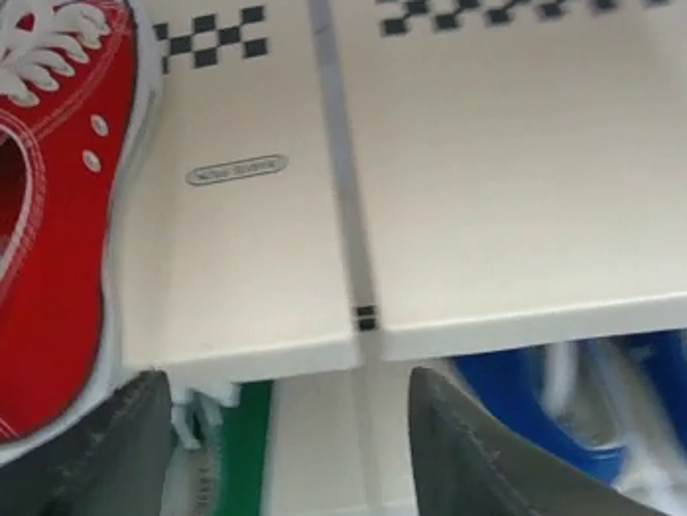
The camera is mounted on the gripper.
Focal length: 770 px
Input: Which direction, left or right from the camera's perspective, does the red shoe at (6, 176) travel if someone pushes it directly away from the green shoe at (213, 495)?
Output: left
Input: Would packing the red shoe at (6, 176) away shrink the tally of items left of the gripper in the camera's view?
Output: yes
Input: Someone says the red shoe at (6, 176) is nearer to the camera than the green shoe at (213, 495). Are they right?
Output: yes
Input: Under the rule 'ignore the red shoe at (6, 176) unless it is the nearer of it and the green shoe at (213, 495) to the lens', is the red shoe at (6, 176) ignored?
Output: no
